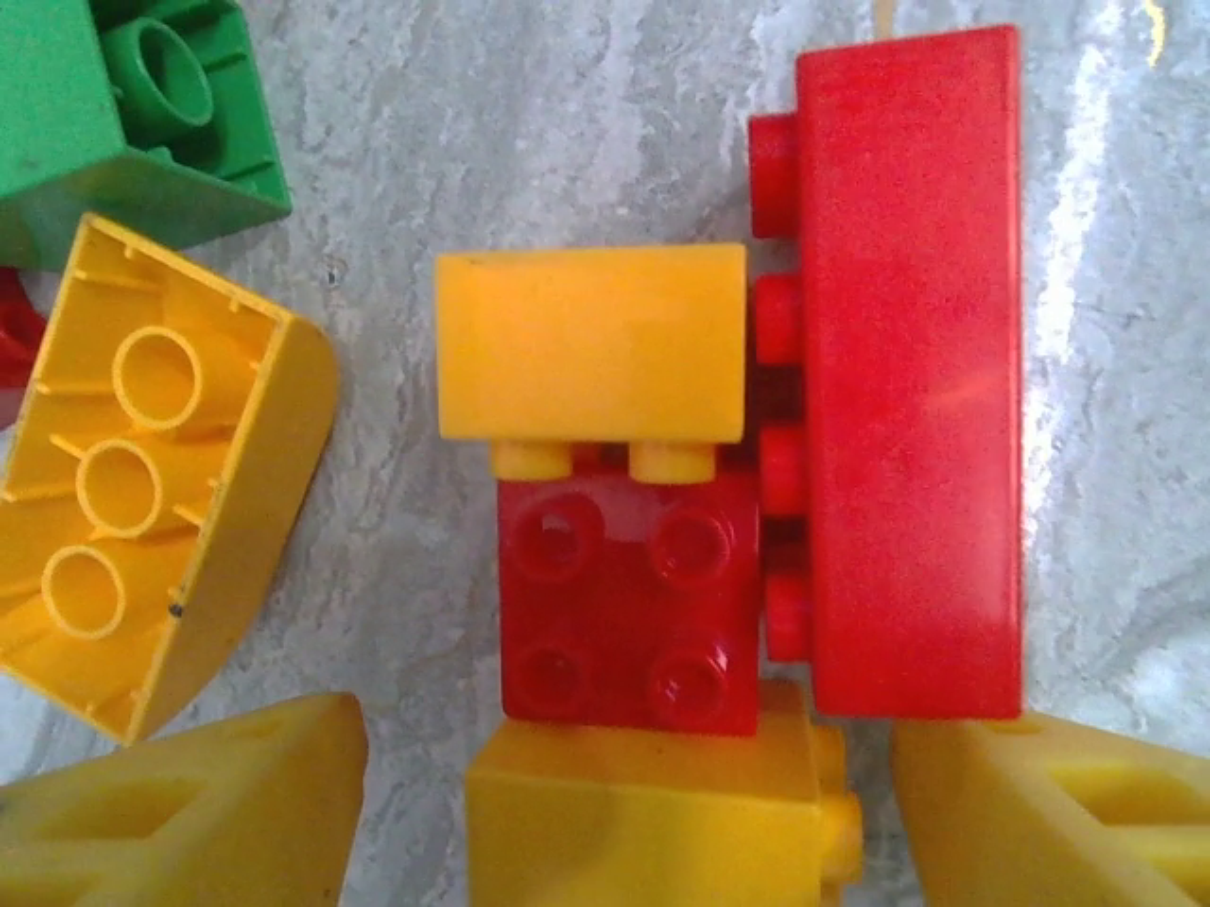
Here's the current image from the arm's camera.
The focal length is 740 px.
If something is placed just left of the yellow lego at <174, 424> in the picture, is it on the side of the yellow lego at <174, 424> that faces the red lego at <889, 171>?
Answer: no
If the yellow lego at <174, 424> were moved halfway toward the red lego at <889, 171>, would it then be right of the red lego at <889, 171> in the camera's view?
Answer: no
